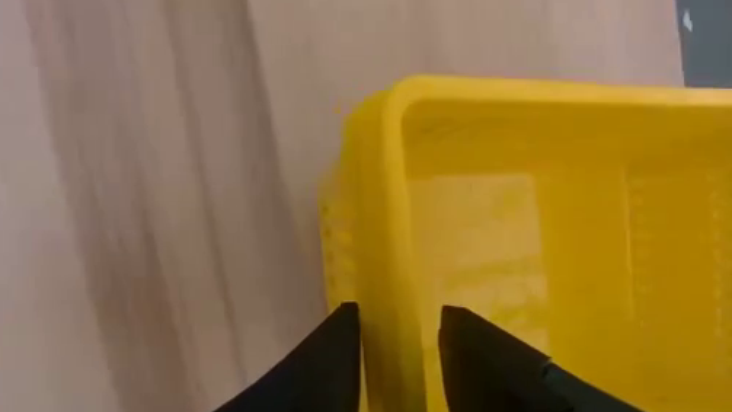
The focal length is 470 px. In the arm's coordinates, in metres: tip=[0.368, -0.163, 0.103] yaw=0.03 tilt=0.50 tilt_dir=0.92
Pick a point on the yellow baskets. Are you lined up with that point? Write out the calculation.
Yellow baskets: at (582, 265)
Where the gripper would land: (305, 284)
Error right in the image ≈ 0.117 m
Error up in the image ≈ 0.008 m
Image right, in the arm's axes = (cos(yaw), sin(yaw)) = (cos(0.03), sin(0.03)) = (1.000, 0.030)
Image up, in the arm's axes = (-sin(yaw), cos(yaw)) = (-0.030, 1.000)
Move = error right × image right + error up × image up = 0.117 × (1.000, 0.030) + 0.008 × (-0.030, 1.000) = (0.117, 0.012) m
New position = tip + move = (0.368, -0.163) + (0.117, 0.012) = (0.485, -0.151) m
Distance to move = √(0.117² + 0.012²) = 0.118 m
Lined up (within 0.02 m)? 0.118 ≥ 0.02, so no
